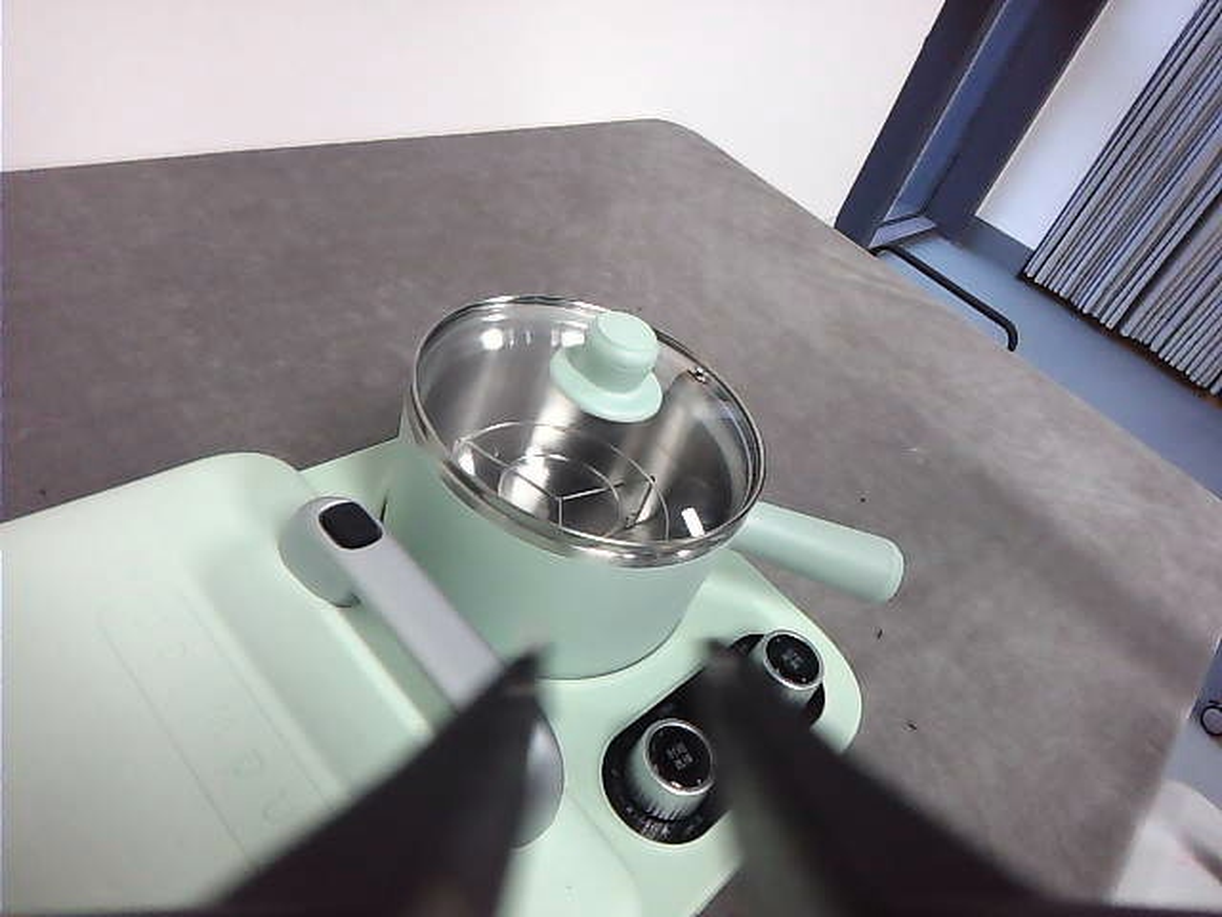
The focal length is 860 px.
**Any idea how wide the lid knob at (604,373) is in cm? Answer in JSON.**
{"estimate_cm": 4.1}

